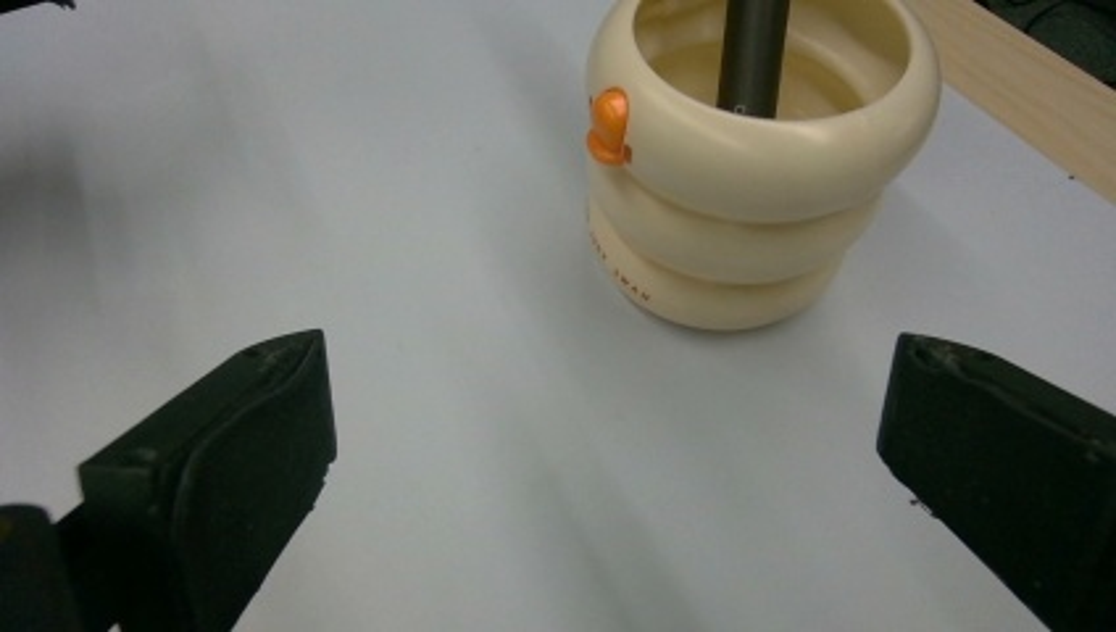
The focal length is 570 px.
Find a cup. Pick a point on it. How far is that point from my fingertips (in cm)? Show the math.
Where the fingertips would meet: pixel (602, 348), depth ~ 11.2 cm
Cup: pixel (733, 196), depth ~ 15.5 cm
Ahead = object depth - fingertip depth = 15.5 - 11.2 = 4.3 cm
Right of the fingertips ~ 3.9 cm
Down from the fingertips ~ -3.9 cm
Straight-line distance = sqrt(ahead**2 + right**2 + down**2) = sqrt(4.3**2 + 3.9**2 + (-3.9)**2) = 7.0 cm
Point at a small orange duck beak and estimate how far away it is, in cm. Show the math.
Position in the image: (606, 146)
Edge pixels: (609, 90), (609, 164)
Apparent size = 164 - 90 = 74 px
True size ~ 2.0 cm
Depth = focal length * true size / apparent size = 570 * 2.0 / 74 = 15.4 cm
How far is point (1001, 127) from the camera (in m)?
0.272
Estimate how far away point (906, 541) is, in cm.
18.4
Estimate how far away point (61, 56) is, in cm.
33.9
